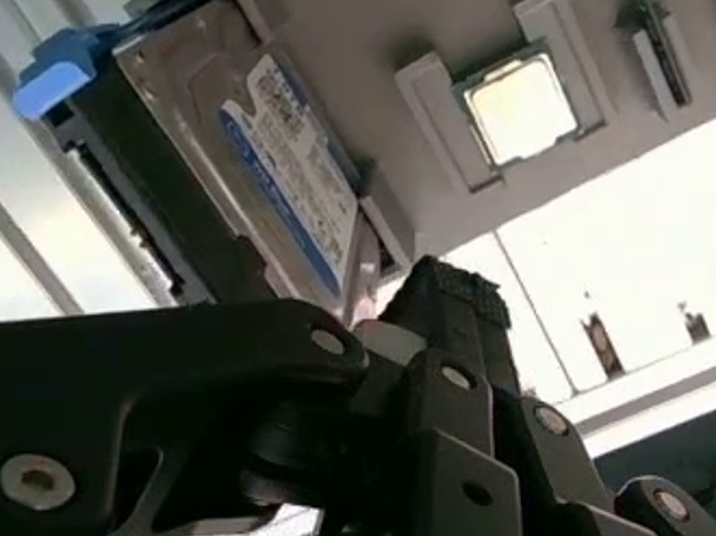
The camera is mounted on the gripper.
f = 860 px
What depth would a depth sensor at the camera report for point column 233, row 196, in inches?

8.0

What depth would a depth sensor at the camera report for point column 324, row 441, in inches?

4.3

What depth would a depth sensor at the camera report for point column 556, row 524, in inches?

4.1

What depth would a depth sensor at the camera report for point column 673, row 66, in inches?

11.6

